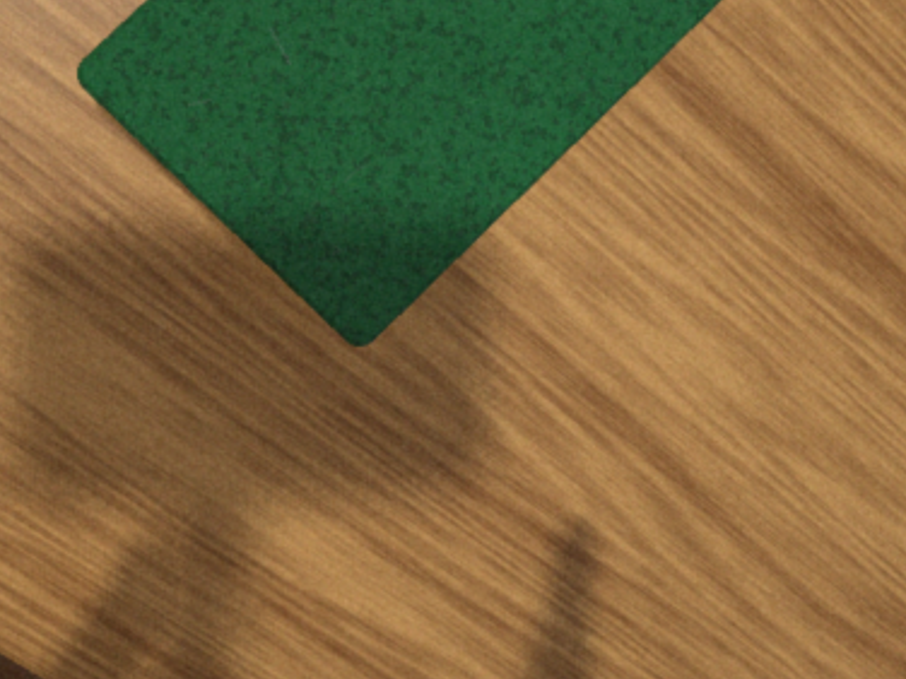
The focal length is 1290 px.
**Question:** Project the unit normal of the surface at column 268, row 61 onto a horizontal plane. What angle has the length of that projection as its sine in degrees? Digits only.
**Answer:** 0

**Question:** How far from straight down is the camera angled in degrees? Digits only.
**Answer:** 17

